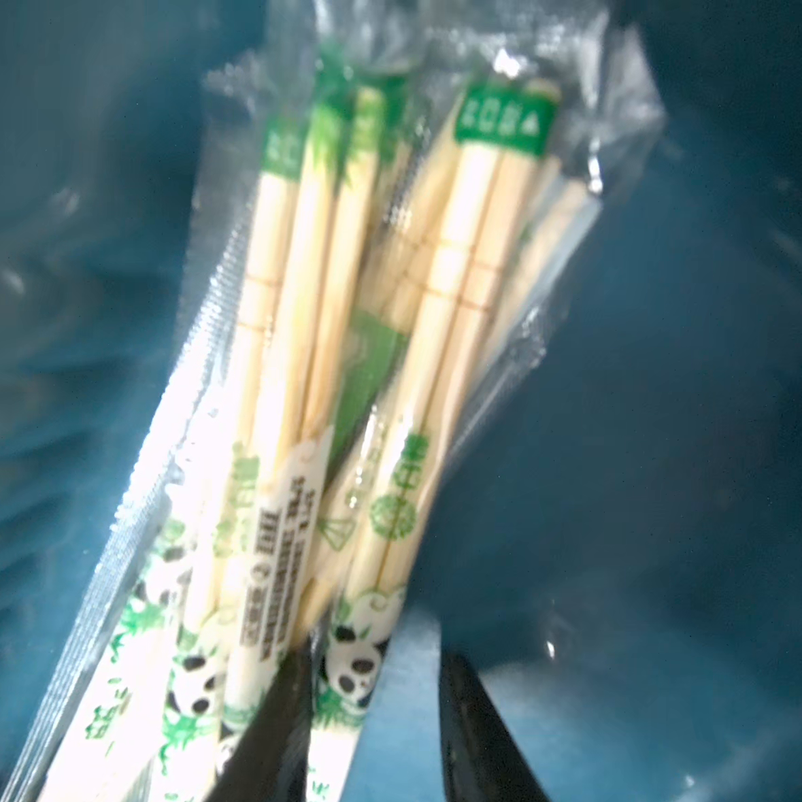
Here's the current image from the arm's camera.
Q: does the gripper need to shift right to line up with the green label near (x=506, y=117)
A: yes
